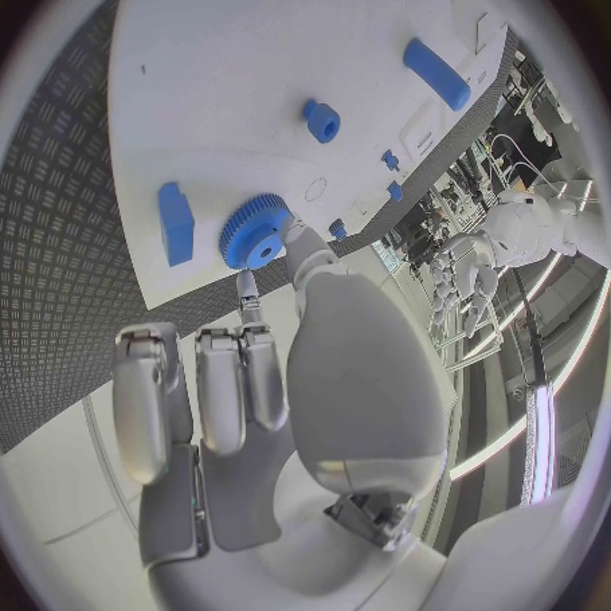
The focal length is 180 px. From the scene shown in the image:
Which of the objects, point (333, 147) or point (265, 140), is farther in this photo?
point (333, 147)

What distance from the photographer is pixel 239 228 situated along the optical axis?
10.9cm

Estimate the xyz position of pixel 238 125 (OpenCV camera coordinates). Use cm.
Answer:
(-2.8, -6.4, 6.1)

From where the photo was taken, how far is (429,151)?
0.687 ft

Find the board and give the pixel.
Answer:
[234,79]

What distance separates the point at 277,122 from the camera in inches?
2.85

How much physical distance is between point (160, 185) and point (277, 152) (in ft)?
0.211

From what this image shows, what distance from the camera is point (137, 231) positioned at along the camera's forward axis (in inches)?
2.56

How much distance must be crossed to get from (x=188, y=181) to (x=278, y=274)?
0.213m

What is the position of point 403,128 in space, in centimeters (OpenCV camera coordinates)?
(10.5, -14.8, 14.0)

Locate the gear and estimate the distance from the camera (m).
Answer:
[253,230], 0.118 m

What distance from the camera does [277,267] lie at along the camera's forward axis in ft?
0.850

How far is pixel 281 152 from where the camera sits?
0.094 meters

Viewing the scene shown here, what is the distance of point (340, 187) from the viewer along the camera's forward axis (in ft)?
0.575

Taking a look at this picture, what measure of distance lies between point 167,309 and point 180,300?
0.015 meters

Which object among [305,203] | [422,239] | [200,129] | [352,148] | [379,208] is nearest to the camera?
[200,129]

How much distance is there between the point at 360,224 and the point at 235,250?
11.50 inches

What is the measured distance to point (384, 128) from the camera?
5.07 inches

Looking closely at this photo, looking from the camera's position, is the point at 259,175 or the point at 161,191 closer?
the point at 161,191
